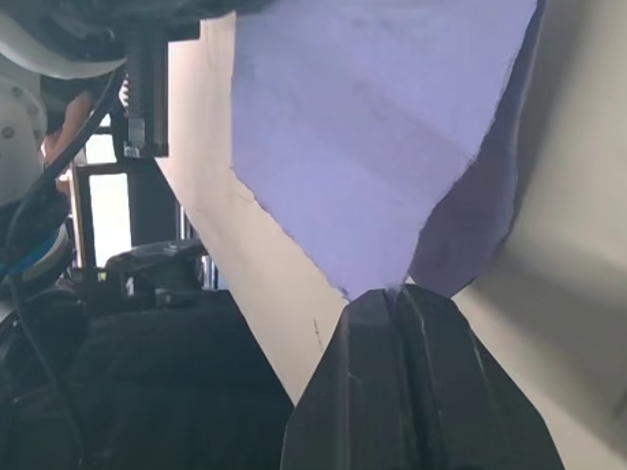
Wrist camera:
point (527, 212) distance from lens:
9.4 cm
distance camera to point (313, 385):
7.0 cm
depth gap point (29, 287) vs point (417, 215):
18.9 cm
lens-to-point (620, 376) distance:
8.2 cm
